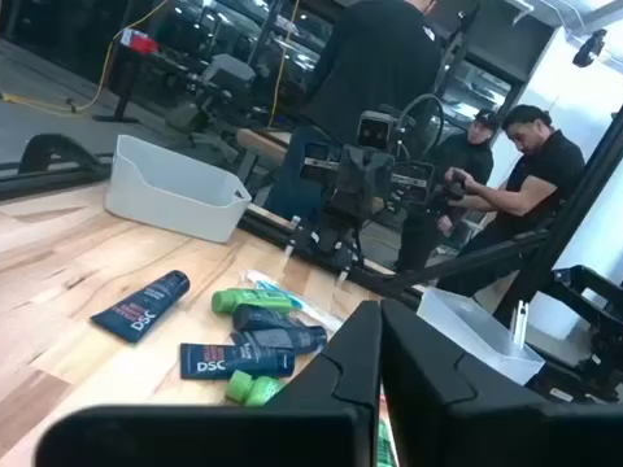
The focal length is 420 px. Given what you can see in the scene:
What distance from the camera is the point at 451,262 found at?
0.746 m

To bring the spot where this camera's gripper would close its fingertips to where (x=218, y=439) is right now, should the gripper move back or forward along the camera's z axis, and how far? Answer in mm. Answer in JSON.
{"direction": "back", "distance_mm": 72}

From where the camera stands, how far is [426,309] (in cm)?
70.0

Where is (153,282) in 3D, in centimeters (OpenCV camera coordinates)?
(-16.2, 5.1, 44.8)

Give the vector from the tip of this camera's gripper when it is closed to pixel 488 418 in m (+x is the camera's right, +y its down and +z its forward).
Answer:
(0.001, 0.000, -0.064)

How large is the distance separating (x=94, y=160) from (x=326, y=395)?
707mm

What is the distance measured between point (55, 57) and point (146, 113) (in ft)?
3.576

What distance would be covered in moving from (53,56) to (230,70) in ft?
6.422

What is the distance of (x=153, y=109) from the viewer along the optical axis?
191.72 inches

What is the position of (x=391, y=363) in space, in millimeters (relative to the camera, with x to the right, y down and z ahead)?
(17, 27, 86)

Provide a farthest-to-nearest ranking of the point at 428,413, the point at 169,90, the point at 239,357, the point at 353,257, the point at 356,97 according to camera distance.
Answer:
the point at 169,90 → the point at 356,97 → the point at 353,257 → the point at 239,357 → the point at 428,413

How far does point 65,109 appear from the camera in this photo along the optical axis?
416.0 centimetres

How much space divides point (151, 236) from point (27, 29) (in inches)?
214.78

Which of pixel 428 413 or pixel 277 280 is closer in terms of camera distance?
pixel 428 413

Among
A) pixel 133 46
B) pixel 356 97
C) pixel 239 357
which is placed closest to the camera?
pixel 239 357

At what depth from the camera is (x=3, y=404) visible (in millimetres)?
280

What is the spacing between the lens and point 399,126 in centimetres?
63.1

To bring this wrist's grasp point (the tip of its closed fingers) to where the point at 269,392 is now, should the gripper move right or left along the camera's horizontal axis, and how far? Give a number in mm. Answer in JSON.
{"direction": "left", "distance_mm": 55}

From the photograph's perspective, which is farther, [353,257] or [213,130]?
[213,130]

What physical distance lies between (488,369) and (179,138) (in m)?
5.153

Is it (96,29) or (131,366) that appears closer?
(131,366)

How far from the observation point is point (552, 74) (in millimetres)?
4009

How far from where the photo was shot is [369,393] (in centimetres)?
6.0

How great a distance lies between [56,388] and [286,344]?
0.214m

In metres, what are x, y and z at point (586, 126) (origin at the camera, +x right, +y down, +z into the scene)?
(2.709, -1.059, 3.933)

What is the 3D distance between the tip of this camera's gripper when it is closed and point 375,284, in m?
0.672

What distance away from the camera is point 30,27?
4714 mm
